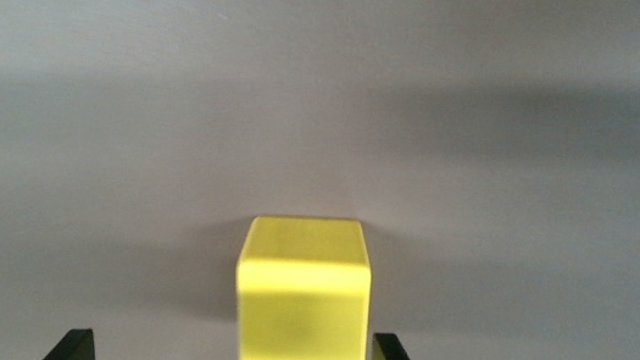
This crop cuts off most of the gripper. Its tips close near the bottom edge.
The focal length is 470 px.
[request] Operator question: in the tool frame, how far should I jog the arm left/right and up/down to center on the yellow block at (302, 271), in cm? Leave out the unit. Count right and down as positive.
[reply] 2.4, -2.0
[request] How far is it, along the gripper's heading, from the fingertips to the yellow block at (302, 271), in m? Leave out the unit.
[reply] 0.018
